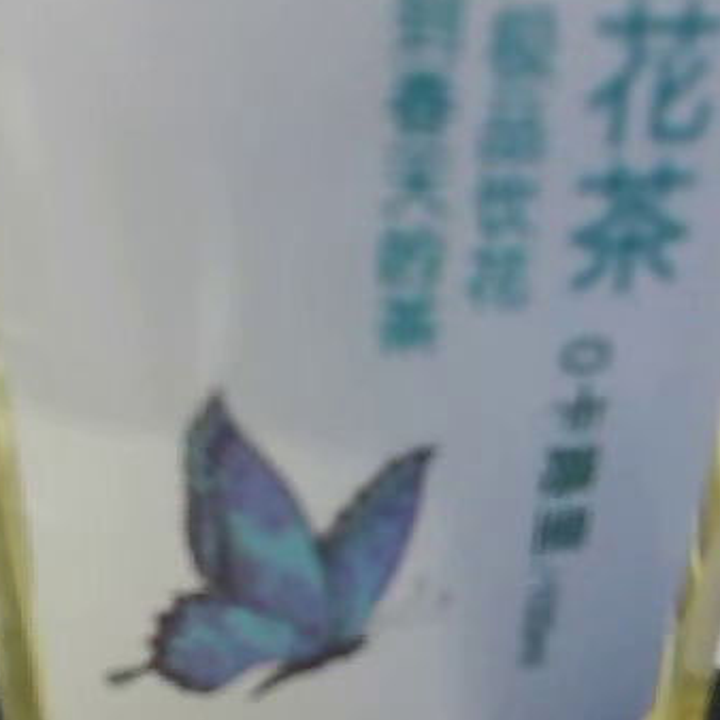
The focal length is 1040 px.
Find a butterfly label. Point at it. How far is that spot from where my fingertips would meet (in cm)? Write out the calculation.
Where the fingertips would meet: pixel (339, 610), depth ≈ 12.1 cm
Butterfly label: pixel (271, 546), depth ≈ 5.8 cm
Ahead = object depth − fingertip depth = 5.8 − 12.1 = -6.3 cm
Right of the fingertips ≈ -0.3 cm
Down from the fingertips ≈ -1.7 cm
Straight-line distance = √(ahead² + right² + down²) = √((-6.3)² + (-0.3)² + (-1.7)²) = 6.5 cm
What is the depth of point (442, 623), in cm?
6.1
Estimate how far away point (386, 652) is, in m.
0.062
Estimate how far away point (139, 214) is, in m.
0.049
